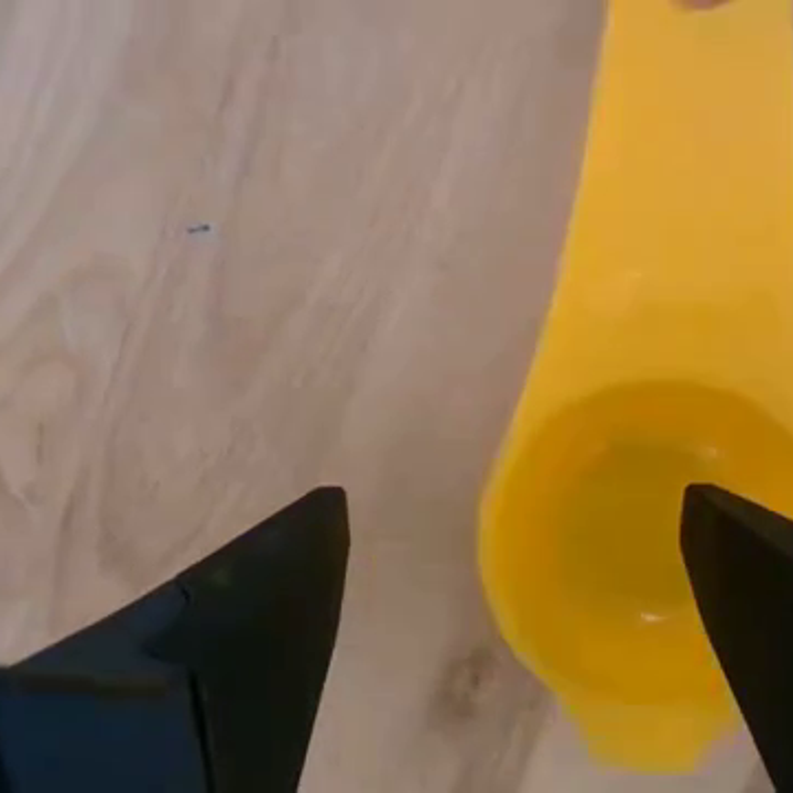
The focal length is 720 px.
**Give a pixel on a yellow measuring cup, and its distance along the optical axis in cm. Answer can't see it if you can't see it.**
(657, 562), 13 centimetres

